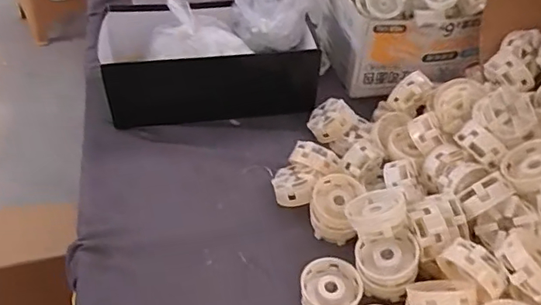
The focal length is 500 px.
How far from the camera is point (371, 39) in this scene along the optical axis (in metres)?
0.792

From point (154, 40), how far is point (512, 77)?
0.542 metres

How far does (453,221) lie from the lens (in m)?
0.554

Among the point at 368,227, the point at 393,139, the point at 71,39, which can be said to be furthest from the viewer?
the point at 71,39

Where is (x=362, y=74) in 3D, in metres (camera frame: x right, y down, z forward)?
(0.150, -0.127, 0.834)

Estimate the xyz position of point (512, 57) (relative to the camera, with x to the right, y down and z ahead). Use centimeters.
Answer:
(33.1, -12.9, 69.9)

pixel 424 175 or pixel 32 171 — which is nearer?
pixel 424 175

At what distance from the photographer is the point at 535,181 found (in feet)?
1.815

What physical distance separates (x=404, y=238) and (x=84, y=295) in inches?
14.95

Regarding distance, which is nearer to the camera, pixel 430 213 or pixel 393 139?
pixel 430 213

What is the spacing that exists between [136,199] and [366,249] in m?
0.312

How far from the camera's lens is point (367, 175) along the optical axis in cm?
68.7

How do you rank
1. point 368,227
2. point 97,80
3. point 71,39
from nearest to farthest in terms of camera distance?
point 368,227, point 97,80, point 71,39

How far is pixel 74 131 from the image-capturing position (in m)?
2.150

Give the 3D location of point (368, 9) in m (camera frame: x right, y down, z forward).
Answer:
(0.147, -0.215, 0.767)

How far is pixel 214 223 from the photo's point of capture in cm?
64.5

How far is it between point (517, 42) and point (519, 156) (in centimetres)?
19.5

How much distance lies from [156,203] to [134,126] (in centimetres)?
18.6

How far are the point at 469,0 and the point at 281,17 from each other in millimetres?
295

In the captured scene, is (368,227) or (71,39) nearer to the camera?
(368,227)

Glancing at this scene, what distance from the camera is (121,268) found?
604 millimetres

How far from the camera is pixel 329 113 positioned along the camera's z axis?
2.470ft

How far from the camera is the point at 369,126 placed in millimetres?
758
